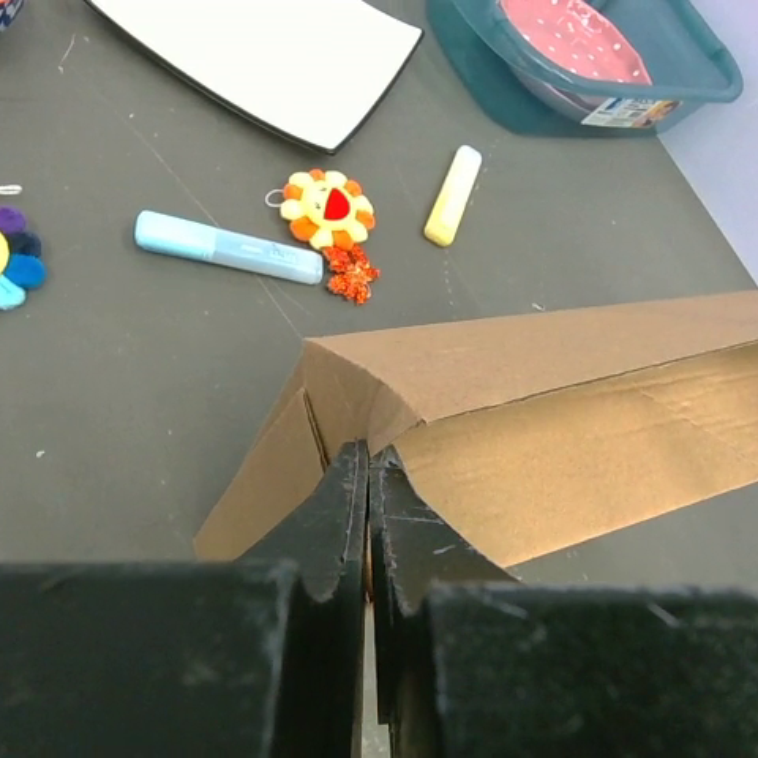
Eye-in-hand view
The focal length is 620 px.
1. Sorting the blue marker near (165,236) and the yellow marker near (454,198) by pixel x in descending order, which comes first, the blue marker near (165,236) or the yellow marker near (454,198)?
the yellow marker
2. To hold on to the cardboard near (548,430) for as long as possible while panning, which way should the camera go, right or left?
right
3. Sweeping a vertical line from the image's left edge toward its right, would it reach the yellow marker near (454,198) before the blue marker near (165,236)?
no
